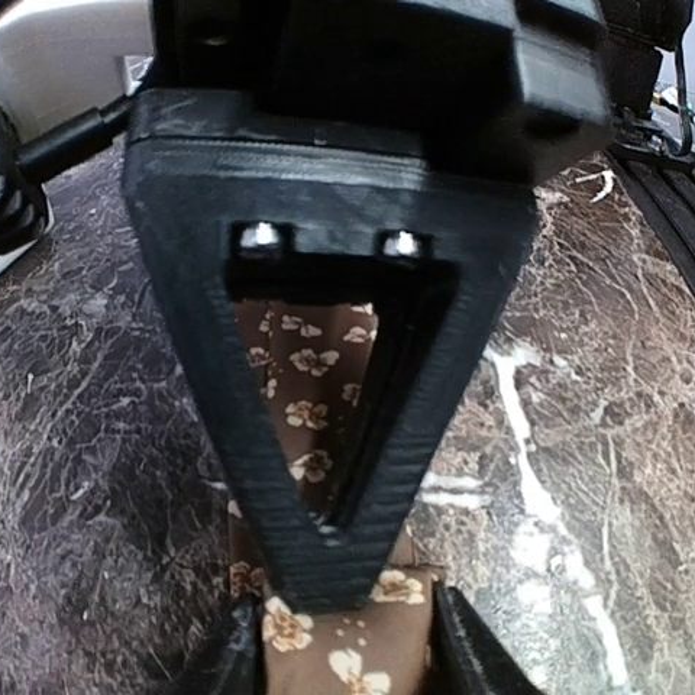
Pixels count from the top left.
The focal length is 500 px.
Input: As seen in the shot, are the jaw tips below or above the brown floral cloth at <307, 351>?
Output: Below
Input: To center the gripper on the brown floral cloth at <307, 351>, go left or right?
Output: Left
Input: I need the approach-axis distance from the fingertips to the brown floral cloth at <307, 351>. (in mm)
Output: 66 millimetres
